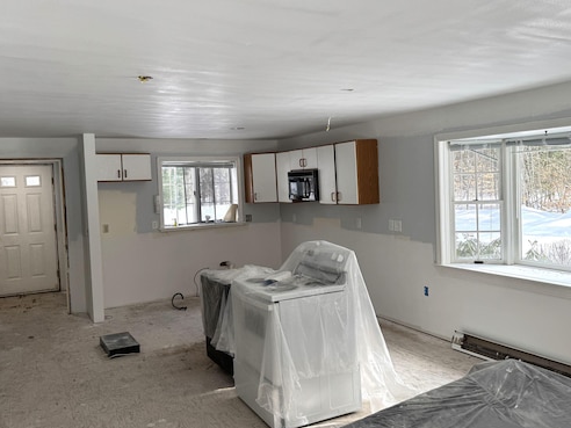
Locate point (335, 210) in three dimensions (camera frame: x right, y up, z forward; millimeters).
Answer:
(667, 47, 6699)

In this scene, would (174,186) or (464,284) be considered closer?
(464,284)

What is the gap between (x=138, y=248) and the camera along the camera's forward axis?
7.02 meters

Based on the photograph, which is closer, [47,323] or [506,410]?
[506,410]

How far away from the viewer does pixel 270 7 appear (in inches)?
76.8

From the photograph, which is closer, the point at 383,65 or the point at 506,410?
the point at 506,410

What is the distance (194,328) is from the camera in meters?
5.84

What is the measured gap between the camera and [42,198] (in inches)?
316

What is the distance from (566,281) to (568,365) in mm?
655

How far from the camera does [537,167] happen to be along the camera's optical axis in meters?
4.55

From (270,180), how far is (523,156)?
3.68 meters

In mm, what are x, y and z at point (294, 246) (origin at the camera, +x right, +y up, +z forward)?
(133, -490, 7705)

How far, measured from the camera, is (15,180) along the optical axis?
784 centimetres

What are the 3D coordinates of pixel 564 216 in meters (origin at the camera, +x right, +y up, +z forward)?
(2.42, -0.02, 4.37)

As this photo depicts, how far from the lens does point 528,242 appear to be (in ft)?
15.4

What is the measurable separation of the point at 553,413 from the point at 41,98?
3658mm

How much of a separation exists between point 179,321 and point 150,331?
0.42 meters

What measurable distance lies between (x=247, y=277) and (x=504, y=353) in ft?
7.62

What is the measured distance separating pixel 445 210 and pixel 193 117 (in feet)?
8.72

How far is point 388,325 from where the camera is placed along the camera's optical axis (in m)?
5.68

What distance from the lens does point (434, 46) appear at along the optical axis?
8.52 ft

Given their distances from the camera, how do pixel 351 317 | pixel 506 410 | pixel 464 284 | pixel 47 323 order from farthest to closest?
pixel 47 323
pixel 464 284
pixel 351 317
pixel 506 410

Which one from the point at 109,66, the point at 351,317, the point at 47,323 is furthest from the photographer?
the point at 47,323
